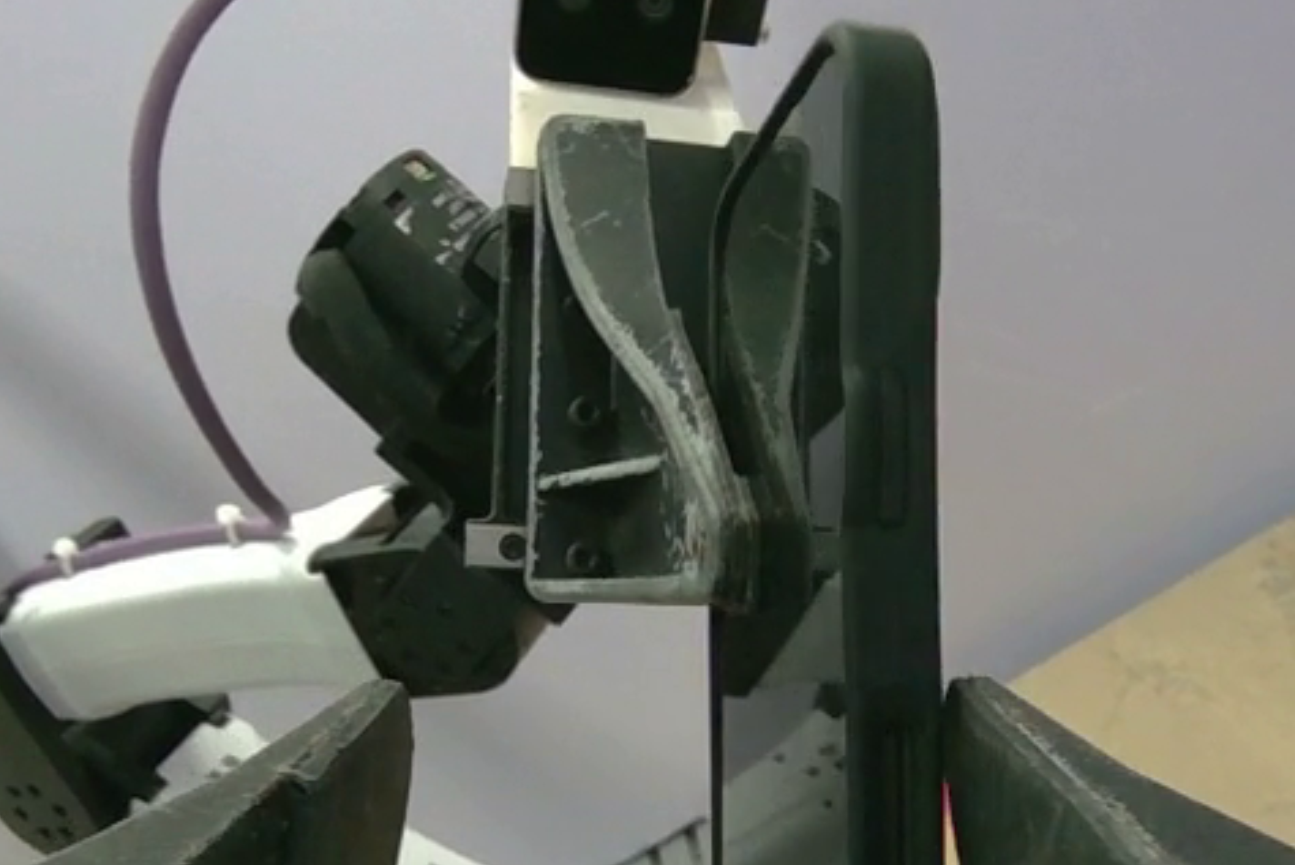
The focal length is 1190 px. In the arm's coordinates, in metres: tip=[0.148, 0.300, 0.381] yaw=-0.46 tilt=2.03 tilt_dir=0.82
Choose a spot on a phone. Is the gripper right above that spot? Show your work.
Phone: at (824, 656)
Where the gripper would land: (780, 863)
Error right in the image ≈ 0.020 m
Error up in the image ≈ -0.005 m, ignoring height (the point only appears above the landing spot because of the viewpoint)
Image right, in the arm's axes = (cos(yaw), sin(yaw)) = (cos(-0.46), sin(-0.46)) = (0.896, -0.444)
Image up, in the arm's axes = (-sin(yaw), cos(yaw)) = (0.444, 0.896)
Move = error right × image right + error up × image up = 0.020 × (0.896, -0.444) + (-0.005) × (0.444, 0.896) = (0.016, -0.013) m
Goal = tip + move = (0.148, 0.300) + (0.016, -0.013) = (0.164, 0.287) m
Length of the move = √(0.016² + (-0.013)²) = 0.021 m
Lined up (within 0.02 m)? 0.021 ≥ 0.02, so no
